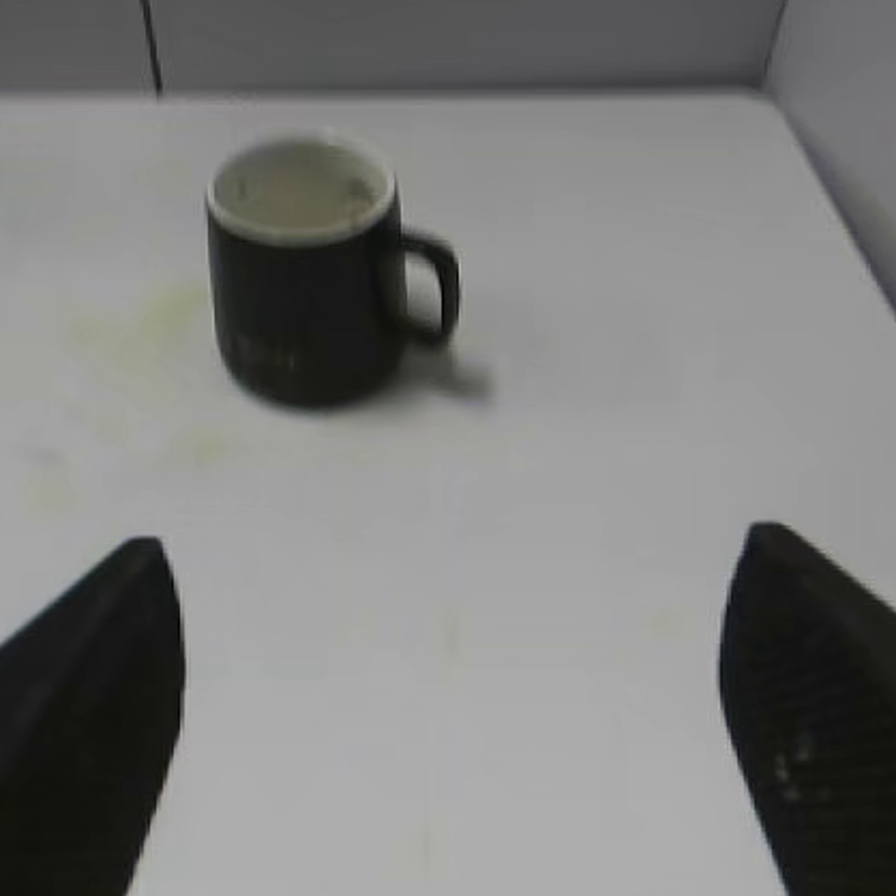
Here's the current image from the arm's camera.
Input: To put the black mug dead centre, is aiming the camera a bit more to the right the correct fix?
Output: no
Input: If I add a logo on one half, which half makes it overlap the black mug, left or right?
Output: left
